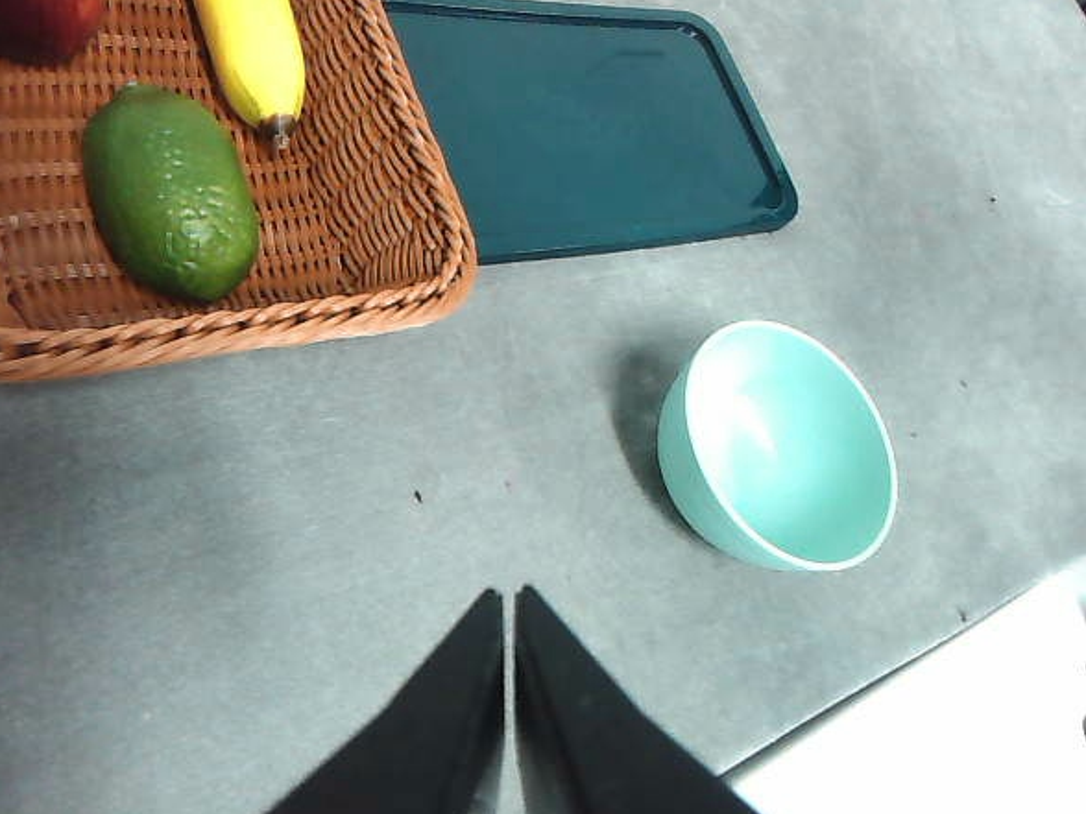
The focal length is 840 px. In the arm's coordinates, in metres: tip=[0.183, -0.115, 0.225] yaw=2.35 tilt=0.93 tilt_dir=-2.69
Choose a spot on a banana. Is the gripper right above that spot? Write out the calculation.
Banana: at (248, 41)
Spot straight below the gripper: (276, 762)
Offset right in the picture ≈ -0.056 m
Offset up in the picture ≈ 0.265 m
Picture right, in the arm's axes = (cos(yaw), sin(yaw)) = (cos(2.35), sin(2.35)) = (-0.703, 0.711)
Picture up, in the arm's axes = (-sin(yaw), cos(yaw)) = (-0.711, -0.703)
Move = offset right × picture right + offset up × picture up = -0.056 × (-0.703, 0.711) + 0.265 × (-0.711, -0.703) = (-0.149, -0.226) m
Target = tip + move = (0.183, -0.115) + (-0.149, -0.226) = (0.034, -0.341) m
Distance to move = √((-0.149)² + (-0.226)²) = 0.271 m
Lined up (within 0.02 m)? 0.271 ≥ 0.02, so no
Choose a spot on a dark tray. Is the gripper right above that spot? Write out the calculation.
Dark tray: at (579, 126)
Spot straight below the gripper: (276, 762)
Offset right in the picture ≈ 0.123 m
Offset up in the picture ≈ 0.339 m
Picture right, in the arm's axes = (cos(yaw), sin(yaw)) = (cos(2.35), sin(2.35)) = (-0.703, 0.711)
Picture up, in the arm's axes = (-sin(yaw), cos(yaw)) = (-0.711, -0.703)
Move = offset right × picture right + offset up × picture up = 0.123 × (-0.703, 0.711) + 0.339 × (-0.711, -0.703) = (-0.327, -0.151) m
Target = tip + move = (0.183, -0.115) + (-0.327, -0.151) = (-0.144, -0.266) m
Distance to move = √((-0.327)² + (-0.151)²) = 0.360 m
Lined up (within 0.02 m)? 0.360 ≥ 0.02, so no
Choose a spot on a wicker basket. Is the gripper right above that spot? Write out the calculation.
Wicker basket: at (407, 187)
Spot straight below the gripper: (276, 762)
Offset right in the picture ≈ 0.015 m
Offset up in the picture ≈ 0.213 m
Picture right, in the arm's axes = (cos(yaw), sin(yaw)) = (cos(2.35), sin(2.35)) = (-0.703, 0.711)
Picture up, in the arm's axes = (-sin(yaw), cos(yaw)) = (-0.711, -0.703)
Move = offset right × picture right + offset up × picture up = 0.015 × (-0.703, 0.711) + 0.213 × (-0.711, -0.703) = (-0.162, -0.139) m
Target = tip + move = (0.183, -0.115) + (-0.162, -0.139) = (0.021, -0.254) m
Distance to move = √((-0.162)² + (-0.139)²) = 0.213 m
Lined up (within 0.02 m)? 0.213 ≥ 0.02, so no
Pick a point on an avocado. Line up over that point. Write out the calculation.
Avocado: at (172, 191)
Spot straight below the gripper: (276, 762)
Offset right in the picture ≈ -0.069 m
Offset up in the picture ≈ 0.171 m
Picture right, in the arm's axes = (cos(yaw), sin(yaw)) = (cos(2.35), sin(2.35)) = (-0.703, 0.711)
Picture up, in the arm's axes = (-sin(yaw), cos(yaw)) = (-0.711, -0.703)
Move = offset right × picture right + offset up × picture up = -0.069 × (-0.703, 0.711) + 0.171 × (-0.711, -0.703) = (-0.073, -0.169) m
Target = tip + move = (0.183, -0.115) + (-0.073, -0.169) = (0.110, -0.284) m
Distance to move = √((-0.073)² + (-0.169)²) = 0.184 m
Lined up to begin with (within 0.02 m)? 0.184 ≥ 0.02, so no
